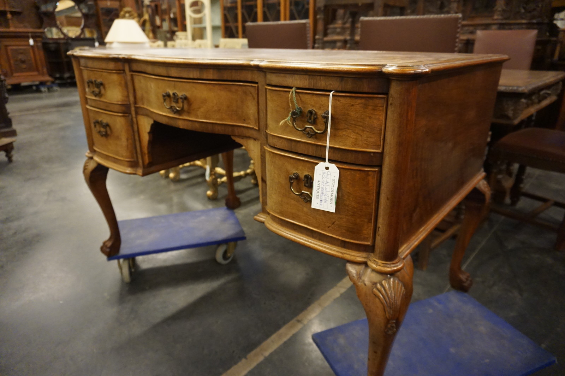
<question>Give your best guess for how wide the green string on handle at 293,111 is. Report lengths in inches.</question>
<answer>Somewhere near 0.8 in.</answer>
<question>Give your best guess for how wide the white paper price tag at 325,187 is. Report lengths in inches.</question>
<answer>Somewhere near 1.4 in.</answer>
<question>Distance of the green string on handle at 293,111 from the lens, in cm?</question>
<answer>I'd say 68.1 cm.</answer>
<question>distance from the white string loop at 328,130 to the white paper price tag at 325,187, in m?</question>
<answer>I'd say 0.089 m.</answer>
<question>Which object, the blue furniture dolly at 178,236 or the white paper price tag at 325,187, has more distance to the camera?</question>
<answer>It's the blue furniture dolly.</answer>
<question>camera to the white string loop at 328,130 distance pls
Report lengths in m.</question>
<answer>0.660 m from the camera.</answer>
